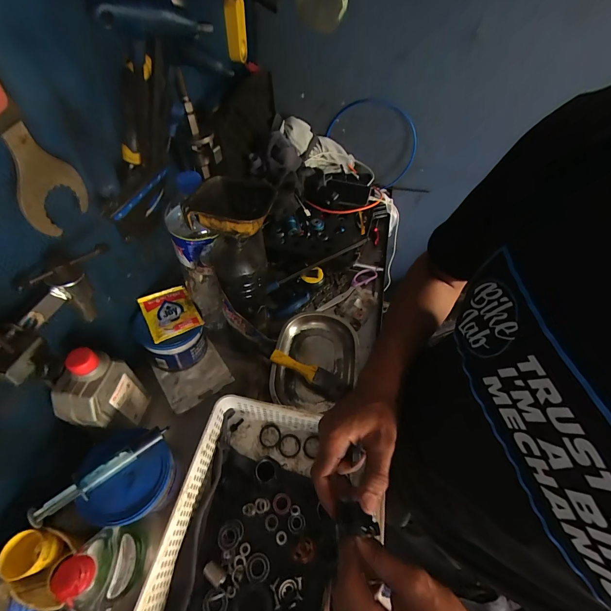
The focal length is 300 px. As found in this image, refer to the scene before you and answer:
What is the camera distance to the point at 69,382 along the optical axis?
1.194 feet

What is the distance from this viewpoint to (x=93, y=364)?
365 millimetres

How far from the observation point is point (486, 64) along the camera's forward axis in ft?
2.294

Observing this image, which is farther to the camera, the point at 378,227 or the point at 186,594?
the point at 378,227

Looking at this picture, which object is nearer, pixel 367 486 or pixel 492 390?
pixel 492 390

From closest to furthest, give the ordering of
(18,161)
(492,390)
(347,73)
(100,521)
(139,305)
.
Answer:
(492,390), (18,161), (100,521), (139,305), (347,73)

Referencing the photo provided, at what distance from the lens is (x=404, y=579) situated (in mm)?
253

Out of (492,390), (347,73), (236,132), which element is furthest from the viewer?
(347,73)

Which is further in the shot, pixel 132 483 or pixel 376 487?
pixel 132 483

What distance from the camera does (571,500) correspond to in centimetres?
18.4

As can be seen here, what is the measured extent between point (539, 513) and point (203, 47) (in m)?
0.515

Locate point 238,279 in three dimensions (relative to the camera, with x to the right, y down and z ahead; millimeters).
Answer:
(-93, -37, 418)

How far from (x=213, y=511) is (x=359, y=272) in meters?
0.525

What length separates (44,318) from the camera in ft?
1.033

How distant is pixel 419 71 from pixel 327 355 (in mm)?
654

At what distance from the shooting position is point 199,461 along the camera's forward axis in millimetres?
402

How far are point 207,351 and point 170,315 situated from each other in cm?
11.4

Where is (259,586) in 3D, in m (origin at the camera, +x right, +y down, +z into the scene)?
(-0.058, 0.349, 0.375)

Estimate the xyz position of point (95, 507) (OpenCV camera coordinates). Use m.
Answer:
(-0.239, 0.230, 0.344)

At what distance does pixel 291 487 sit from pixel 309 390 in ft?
0.519

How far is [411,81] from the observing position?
68.5 cm

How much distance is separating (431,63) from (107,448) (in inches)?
36.15

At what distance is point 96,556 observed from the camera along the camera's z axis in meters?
0.299
